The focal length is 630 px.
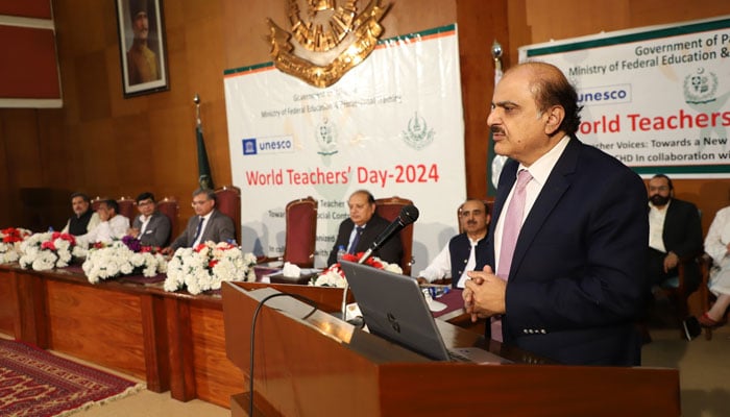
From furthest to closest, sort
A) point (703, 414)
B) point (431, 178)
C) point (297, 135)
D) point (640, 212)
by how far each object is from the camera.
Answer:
point (297, 135), point (431, 178), point (703, 414), point (640, 212)

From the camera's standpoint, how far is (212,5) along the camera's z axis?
7.23 m

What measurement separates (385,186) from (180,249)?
2422 millimetres

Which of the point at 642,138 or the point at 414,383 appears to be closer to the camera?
the point at 414,383

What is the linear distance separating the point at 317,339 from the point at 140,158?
7911 mm

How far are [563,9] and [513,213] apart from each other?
3667 millimetres

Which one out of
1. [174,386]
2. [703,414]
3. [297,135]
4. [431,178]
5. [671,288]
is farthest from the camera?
[297,135]

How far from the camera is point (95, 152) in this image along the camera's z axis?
9273 millimetres

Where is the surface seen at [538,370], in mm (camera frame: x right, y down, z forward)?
(289, 270, 1049)

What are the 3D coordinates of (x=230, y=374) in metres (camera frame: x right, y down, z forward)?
(-0.69, 0.85, 3.23)

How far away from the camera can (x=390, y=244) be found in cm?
405

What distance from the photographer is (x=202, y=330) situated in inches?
133

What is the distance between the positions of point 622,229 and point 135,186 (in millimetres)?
8183

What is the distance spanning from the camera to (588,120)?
453 centimetres

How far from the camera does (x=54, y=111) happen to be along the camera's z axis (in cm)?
984

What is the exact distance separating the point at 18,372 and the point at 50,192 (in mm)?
6543

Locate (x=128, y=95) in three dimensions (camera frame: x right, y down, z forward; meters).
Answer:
(-3.17, -1.52, 8.45)

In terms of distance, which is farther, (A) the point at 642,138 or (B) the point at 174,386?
(A) the point at 642,138

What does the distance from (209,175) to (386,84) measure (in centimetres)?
280

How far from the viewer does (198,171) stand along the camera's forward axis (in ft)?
25.2

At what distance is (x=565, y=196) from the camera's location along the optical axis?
138 cm

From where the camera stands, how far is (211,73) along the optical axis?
24.1 ft

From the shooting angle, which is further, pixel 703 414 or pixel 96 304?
pixel 96 304
